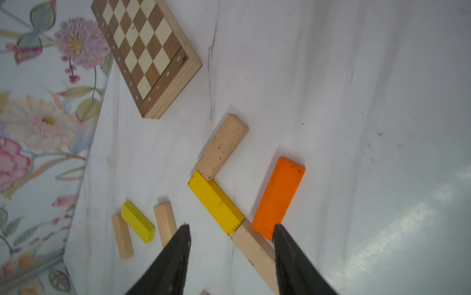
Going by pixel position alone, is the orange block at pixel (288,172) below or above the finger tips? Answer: Above
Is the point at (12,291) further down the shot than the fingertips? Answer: Yep
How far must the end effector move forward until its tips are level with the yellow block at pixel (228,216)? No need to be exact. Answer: 9 centimeters
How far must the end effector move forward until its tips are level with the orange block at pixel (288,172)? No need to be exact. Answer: 8 centimeters
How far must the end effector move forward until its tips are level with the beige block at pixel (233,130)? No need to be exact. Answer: 12 centimeters
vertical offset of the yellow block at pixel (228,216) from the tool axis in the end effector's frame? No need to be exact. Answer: Down 9 centimeters
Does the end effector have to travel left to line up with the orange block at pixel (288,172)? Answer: Nope
